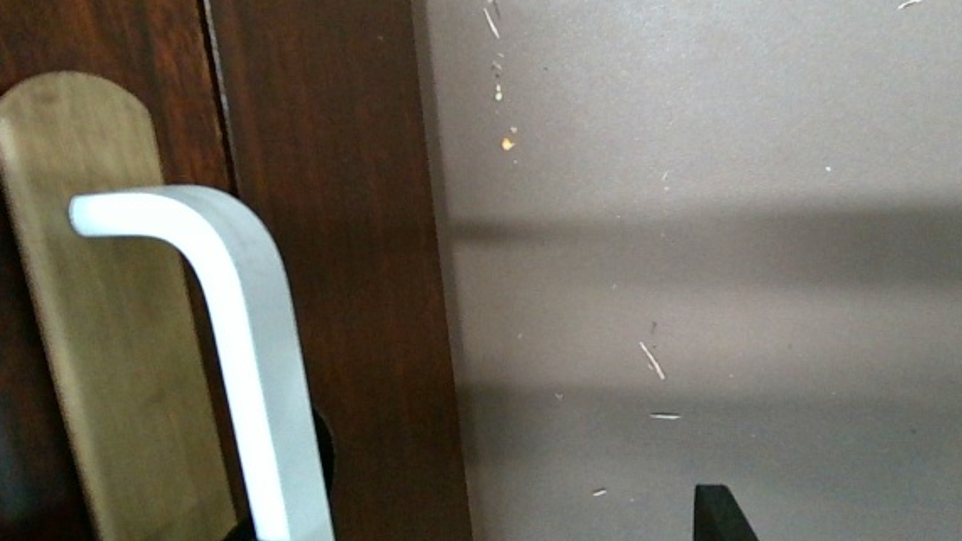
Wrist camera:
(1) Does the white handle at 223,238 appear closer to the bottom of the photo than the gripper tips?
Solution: No
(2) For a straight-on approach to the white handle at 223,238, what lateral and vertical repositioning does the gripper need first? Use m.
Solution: Left by 0.045 m and up by 0.069 m
